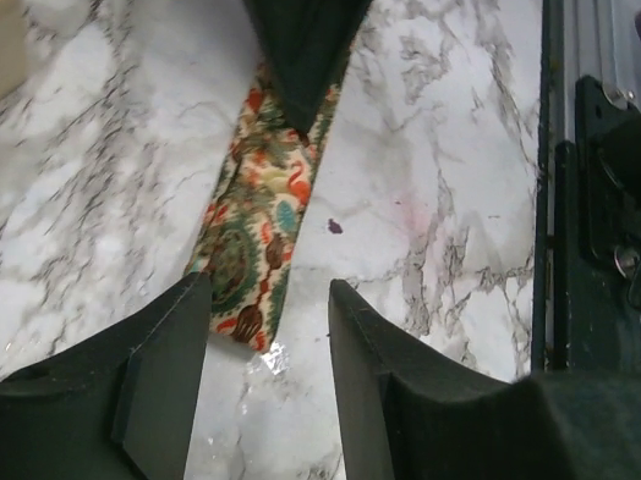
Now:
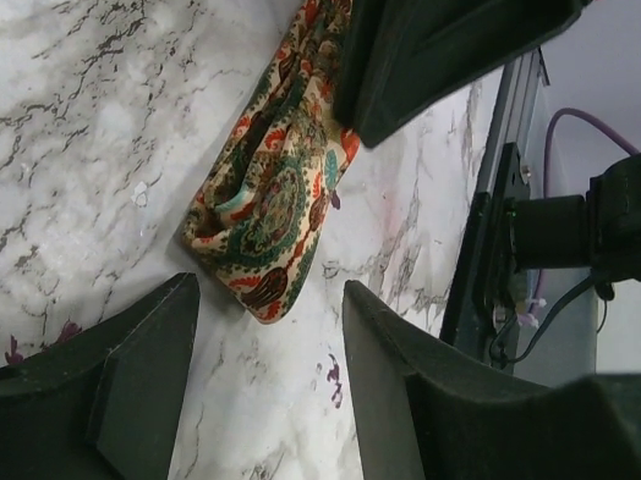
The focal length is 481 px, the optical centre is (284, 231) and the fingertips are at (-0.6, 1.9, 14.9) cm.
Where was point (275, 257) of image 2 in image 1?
[240, 299]
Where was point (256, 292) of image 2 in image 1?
[238, 330]
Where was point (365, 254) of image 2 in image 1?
[388, 260]
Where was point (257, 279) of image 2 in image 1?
[234, 319]
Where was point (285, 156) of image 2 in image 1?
[226, 223]
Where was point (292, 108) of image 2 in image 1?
[231, 185]
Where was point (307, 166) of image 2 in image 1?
[251, 223]
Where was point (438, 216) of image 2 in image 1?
[486, 193]
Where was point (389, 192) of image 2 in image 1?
[404, 196]
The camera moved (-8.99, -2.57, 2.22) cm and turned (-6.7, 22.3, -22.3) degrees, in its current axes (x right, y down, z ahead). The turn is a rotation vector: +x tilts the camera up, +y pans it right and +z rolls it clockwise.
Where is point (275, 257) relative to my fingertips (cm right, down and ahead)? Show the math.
In image 1: (240, 299)
Lens distortion: small
Corrected for the turn = (240, 299) rotated by (6.7, -22.3, 22.3) degrees = (24, 184)
Shift in x = 24 - 275 = -251 px
Pixels from centre = 24 - 284 = -260 px
Depth = (focal length × move right - pixels from centre × move ahead) / shift = (481 × (-8.99) - (-260) × 2.22) / (-251) = (-4324.19 - (-577.2)) / (-251) = -3746.99 / (-251) = 14.9 cm
Right of the camera = (x - centre x) × depth / focal length = (275 - 284) × 14.9 / 481 = -0.3 cm
Down from the camera = (y - centre y) × depth / focal length = (257 - 231) × 14.9 / 481 = 0.8 cm
From the fingertips = (right, down, depth) - fingertips = (-0.3, 0.8, 14.9) - (-0.6, 1.9, 14.9) = (0.3, -1.1, 0.0) cm
Between the fingers? maybe
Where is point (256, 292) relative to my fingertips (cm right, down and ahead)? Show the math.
In image 1: (238, 330)
Lens distortion: small
Corrected for the turn = (238, 330) rotated by (6.7, -22.3, 22.3) degrees = (9, 216)
Shift in x = 9 - 256 = -247 px
Pixels from centre = 9 - 284 = -275 px
Depth = (focal length × move right - pixels from centre × move ahead) / shift = (481 × (-8.99) - (-275) × 2.22) / (-247) = (-4324.19 - (-610.5)) / (-247) = -3713.69 / (-247) = 15.0 cm
Right of the camera = (x - centre x) × depth / focal length = (256 - 284) × 15.0 / 481 = -0.9 cm
Down from the camera = (y - centre y) × depth / focal length = (292 - 231) × 15.0 / 481 = 1.9 cm
From the fingertips = (right, down, depth) - fingertips = (-0.9, 1.9, 15.0) - (-0.6, 1.9, 14.9) = (-0.3, 0.0, 0.1) cm
Between the fingers? yes
